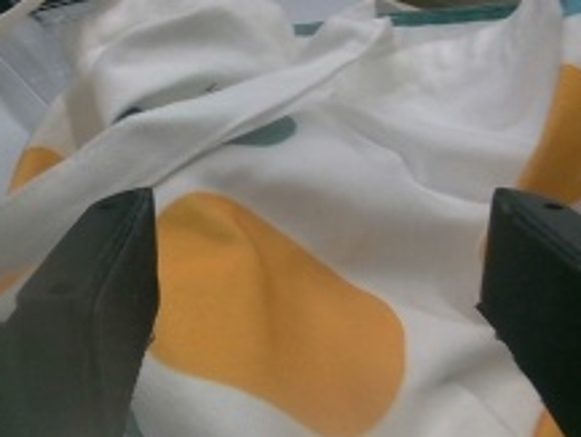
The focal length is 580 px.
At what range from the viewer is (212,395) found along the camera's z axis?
0.509 feet

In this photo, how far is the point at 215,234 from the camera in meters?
0.19

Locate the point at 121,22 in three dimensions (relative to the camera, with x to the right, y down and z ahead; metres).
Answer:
(-0.084, -0.097, 0.283)

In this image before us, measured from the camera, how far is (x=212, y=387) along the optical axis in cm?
15.7

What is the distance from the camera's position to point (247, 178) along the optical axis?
0.20 m

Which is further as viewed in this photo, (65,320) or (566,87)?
(566,87)

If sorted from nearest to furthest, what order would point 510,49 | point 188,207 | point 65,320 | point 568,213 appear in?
point 65,320, point 568,213, point 188,207, point 510,49

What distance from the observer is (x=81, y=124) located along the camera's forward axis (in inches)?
10.83

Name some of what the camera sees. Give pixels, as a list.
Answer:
- bag (400, 113)

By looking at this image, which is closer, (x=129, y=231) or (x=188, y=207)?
(x=129, y=231)

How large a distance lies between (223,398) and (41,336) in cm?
9.4

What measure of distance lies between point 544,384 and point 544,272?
1.6 cm

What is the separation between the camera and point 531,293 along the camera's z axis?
0.282ft

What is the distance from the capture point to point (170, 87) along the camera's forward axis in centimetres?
25.9

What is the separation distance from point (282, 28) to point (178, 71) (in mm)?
64

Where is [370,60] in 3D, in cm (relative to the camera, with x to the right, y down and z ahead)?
(4.0, -7.9, 28.9)

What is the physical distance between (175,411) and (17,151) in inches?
10.21

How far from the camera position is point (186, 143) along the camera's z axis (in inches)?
7.83
